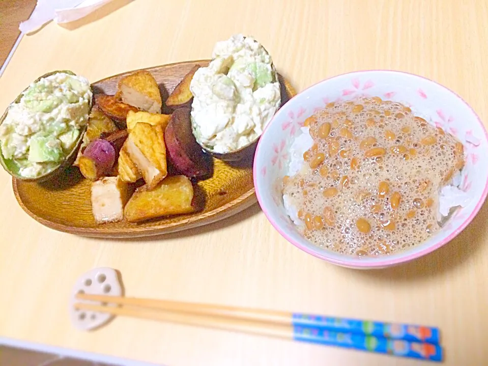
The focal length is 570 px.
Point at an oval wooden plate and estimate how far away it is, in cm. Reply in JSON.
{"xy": [75, 188], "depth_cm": 41.3}
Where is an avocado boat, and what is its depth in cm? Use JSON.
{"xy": [234, 99], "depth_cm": 36.6}
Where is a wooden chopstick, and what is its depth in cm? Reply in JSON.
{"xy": [265, 327], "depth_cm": 33.8}
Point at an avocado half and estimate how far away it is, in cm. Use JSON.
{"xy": [242, 150], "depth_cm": 36.4}
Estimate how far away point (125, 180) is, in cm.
38.6
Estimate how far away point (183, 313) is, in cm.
34.9
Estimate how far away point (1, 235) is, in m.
0.416
